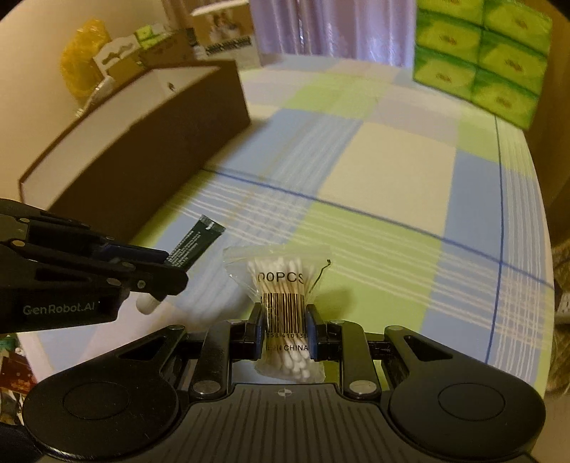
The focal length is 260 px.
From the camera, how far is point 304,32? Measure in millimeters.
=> around 1071 millimeters
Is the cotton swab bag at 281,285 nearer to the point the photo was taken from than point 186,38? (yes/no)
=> yes
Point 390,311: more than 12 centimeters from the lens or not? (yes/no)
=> yes
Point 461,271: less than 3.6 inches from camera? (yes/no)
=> no
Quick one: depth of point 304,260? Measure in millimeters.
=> around 141 millimeters
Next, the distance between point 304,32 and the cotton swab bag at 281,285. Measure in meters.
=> around 1.467 meters
